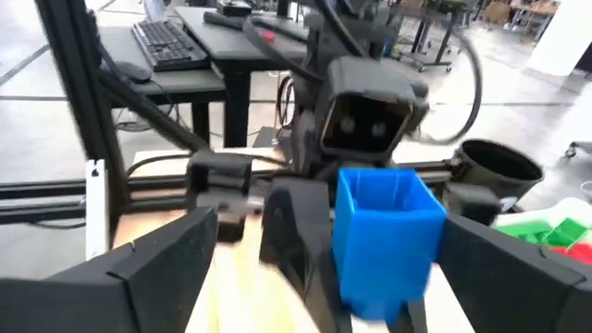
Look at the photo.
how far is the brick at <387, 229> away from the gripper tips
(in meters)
0.022 meters
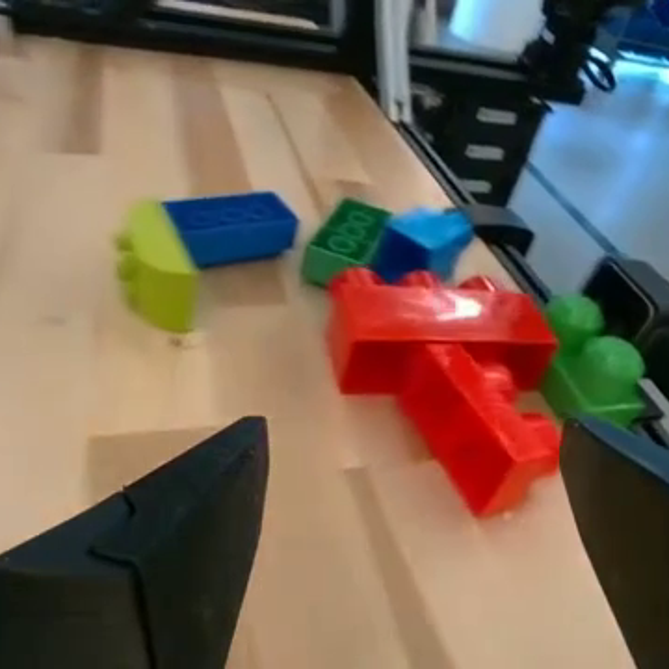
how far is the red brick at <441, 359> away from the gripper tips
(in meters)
0.132 meters
